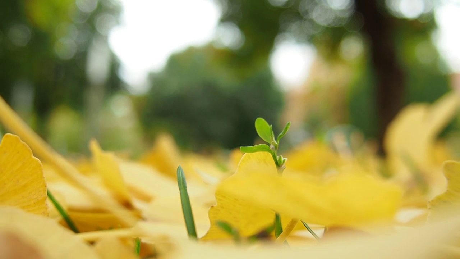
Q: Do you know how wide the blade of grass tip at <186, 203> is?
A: 0.3cm.
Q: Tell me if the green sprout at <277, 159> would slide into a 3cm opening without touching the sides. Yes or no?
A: Yes.
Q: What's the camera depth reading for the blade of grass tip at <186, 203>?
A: 19.1cm.
